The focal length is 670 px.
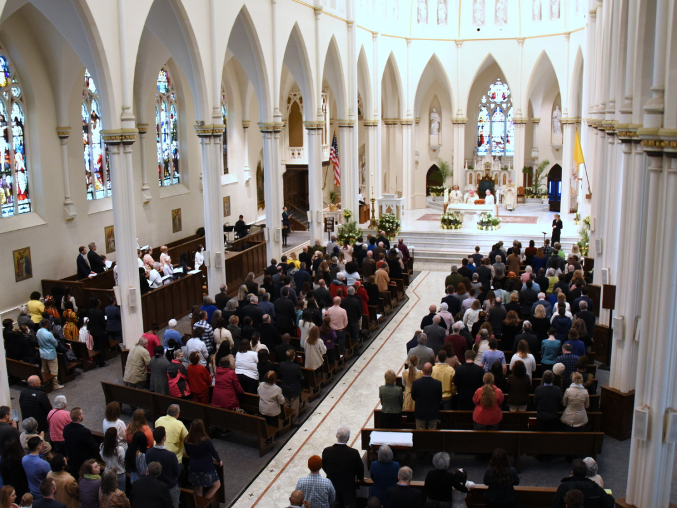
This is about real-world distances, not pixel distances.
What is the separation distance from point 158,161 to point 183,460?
15.3 metres

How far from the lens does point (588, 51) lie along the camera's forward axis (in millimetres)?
22832

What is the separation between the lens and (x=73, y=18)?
12626 mm

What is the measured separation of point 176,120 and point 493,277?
13266 millimetres

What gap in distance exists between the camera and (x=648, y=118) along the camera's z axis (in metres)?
7.70

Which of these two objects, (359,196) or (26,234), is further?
(359,196)

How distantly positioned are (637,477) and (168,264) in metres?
12.3

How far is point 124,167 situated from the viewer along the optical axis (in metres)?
13.6

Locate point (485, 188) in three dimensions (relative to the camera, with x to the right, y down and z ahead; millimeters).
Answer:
(6976, -3081, 31883)

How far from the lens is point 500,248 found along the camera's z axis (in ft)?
57.2

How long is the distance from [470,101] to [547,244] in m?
19.0

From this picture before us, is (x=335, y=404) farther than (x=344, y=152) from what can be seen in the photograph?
No

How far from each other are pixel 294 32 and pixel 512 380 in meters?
14.7

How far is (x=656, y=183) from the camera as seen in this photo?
7.70 meters

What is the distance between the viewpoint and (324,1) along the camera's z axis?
72.9 feet

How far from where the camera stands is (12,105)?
16.2m

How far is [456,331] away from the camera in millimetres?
10869

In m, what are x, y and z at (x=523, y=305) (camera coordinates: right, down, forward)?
(3.60, 0.99, 13.08)

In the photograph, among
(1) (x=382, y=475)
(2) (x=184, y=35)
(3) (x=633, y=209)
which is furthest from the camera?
(2) (x=184, y=35)

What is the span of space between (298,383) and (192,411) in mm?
1651

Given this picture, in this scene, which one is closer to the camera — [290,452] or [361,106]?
[290,452]

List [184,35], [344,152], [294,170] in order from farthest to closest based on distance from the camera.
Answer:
[294,170]
[344,152]
[184,35]

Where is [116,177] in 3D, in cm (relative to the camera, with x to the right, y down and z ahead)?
(-442, -152, 1341)
